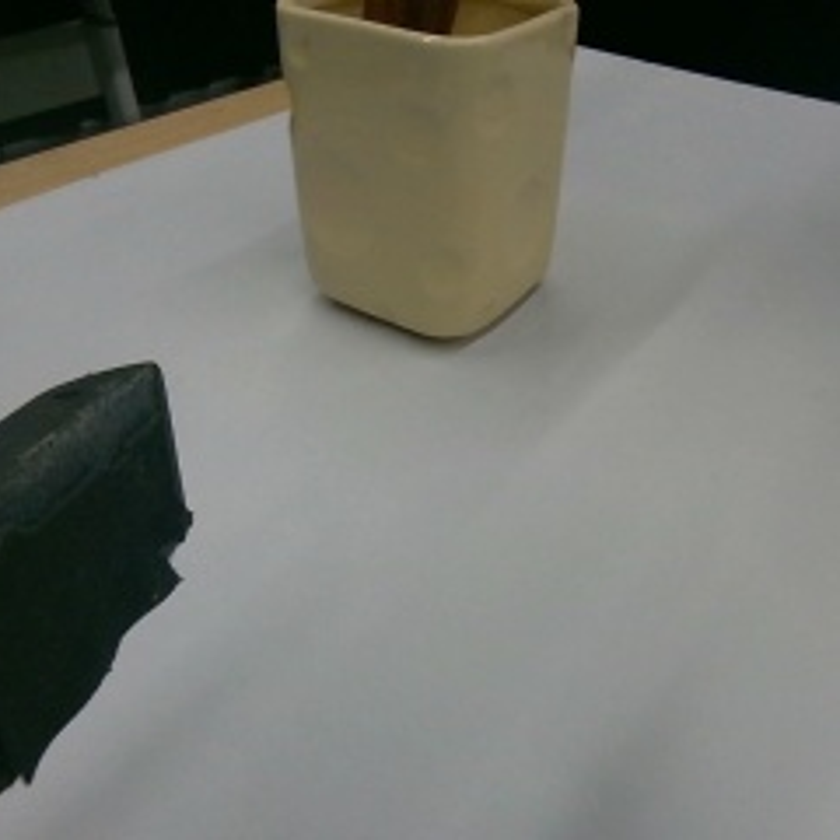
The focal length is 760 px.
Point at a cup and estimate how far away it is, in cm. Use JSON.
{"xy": [435, 159], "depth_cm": 23.9}
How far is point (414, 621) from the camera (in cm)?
19.4
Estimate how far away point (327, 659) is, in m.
0.184
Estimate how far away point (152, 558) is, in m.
0.082
